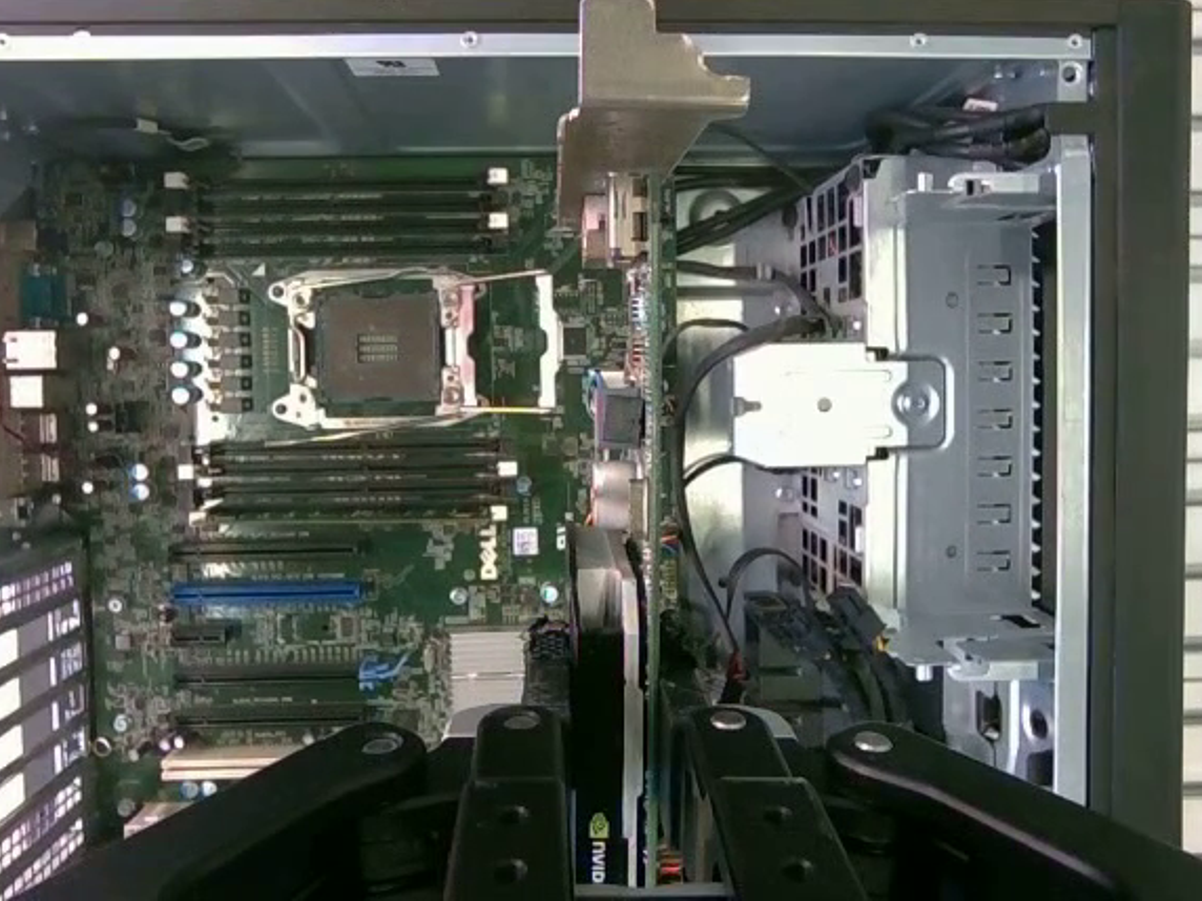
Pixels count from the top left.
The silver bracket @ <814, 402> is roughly 48 mm across.
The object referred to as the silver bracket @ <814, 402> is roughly 82 mm long.
